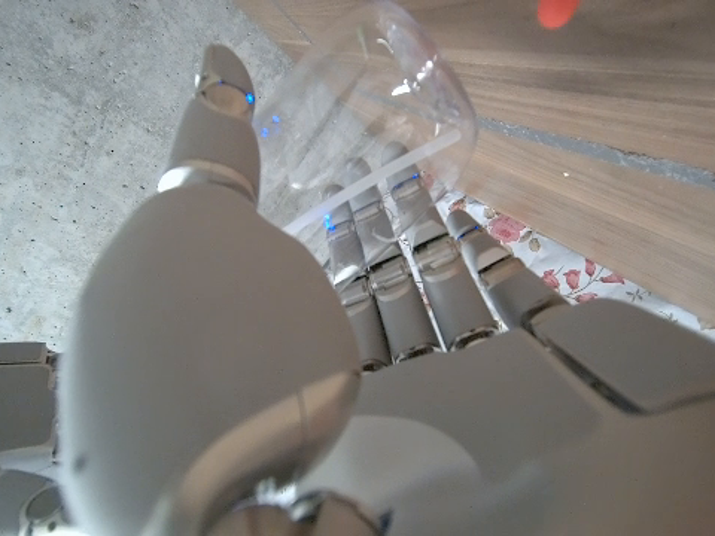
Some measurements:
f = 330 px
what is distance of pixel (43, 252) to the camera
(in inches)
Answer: 25.4
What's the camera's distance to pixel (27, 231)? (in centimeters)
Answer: 61.7
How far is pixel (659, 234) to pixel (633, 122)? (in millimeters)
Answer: 129
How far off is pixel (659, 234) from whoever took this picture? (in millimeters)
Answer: 274
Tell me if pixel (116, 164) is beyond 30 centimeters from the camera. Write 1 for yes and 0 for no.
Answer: 1
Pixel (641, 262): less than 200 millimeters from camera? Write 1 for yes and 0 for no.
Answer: 0
